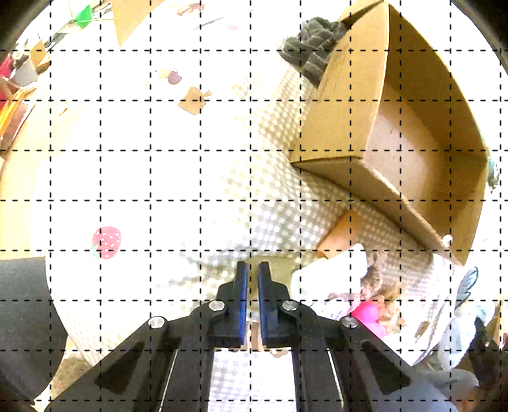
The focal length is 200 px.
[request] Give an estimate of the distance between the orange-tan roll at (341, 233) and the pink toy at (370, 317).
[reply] 91 mm.
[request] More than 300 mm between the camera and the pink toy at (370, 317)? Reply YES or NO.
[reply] NO.
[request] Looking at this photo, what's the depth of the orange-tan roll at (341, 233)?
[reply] 148 mm.
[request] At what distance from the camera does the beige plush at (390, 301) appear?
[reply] 154 mm.
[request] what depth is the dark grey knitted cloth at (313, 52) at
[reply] 167 mm.
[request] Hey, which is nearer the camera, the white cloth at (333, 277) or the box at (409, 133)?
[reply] The white cloth.
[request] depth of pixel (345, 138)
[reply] 92 mm.
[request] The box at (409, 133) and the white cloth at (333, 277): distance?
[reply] 242 mm.
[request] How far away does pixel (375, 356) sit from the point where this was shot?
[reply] 46 mm.
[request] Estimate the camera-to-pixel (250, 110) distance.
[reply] 157 mm.
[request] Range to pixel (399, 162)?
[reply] 192 mm.
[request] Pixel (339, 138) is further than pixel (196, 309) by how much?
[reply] 23 mm.
